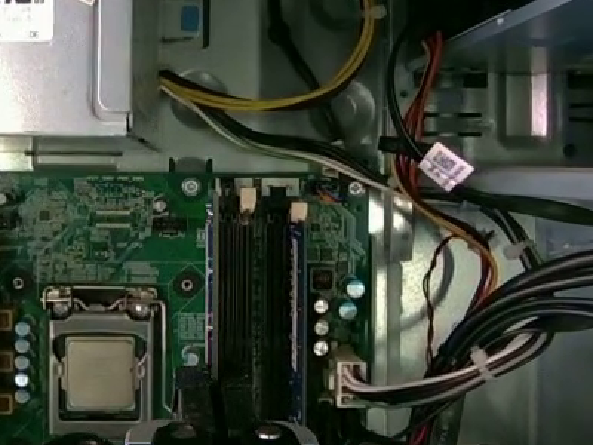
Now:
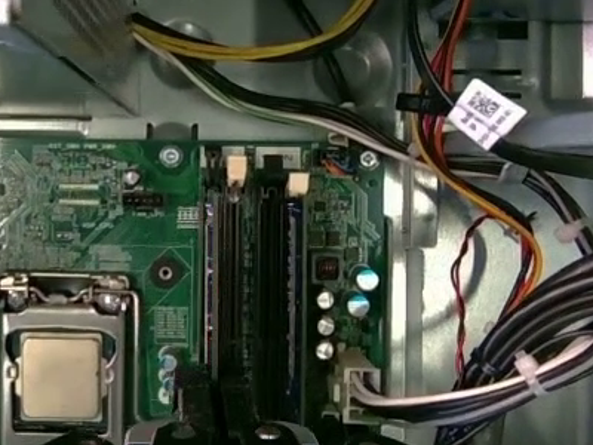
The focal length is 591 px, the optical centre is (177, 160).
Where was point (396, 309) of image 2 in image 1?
[379, 312]
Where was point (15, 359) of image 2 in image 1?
[61, 359]
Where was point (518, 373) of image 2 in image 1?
[473, 363]
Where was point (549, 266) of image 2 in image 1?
[501, 276]
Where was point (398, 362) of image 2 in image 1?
[380, 356]
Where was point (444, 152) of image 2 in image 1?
[417, 184]
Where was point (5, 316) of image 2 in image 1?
[51, 323]
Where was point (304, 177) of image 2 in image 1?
[303, 206]
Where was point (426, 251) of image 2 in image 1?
[403, 263]
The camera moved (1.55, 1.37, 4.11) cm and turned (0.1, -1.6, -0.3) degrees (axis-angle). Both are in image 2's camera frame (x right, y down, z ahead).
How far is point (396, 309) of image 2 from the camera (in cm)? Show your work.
Same point in image 1: (379, 312)
Lens distortion: small
Without the rotation = (379, 312) rotated by (-0.1, 1.6, 0.3) degrees = (397, 316)
Disparity in y = 316 - 309 = 7 px, too small to triangulate
Depth ≈ 21.8 cm
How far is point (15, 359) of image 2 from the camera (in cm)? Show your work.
Same point in image 1: (61, 359)
Lens distortion: small
Without the rotation = (61, 359) rotated by (-0.1, 1.6, 0.3) degrees = (77, 359)
Disparity in x = 77 - 15 = 62 px
Pixels from centre = 77 - 177 = -100 px
Depth = (focal length · move right - pixels from centre · move ahead) / disparity = (591 · 1.55 - (-100) · 4.11) / 62 = (916.05 - (-411)) / 62 = 1327.05 / 62 = 21.4 cm
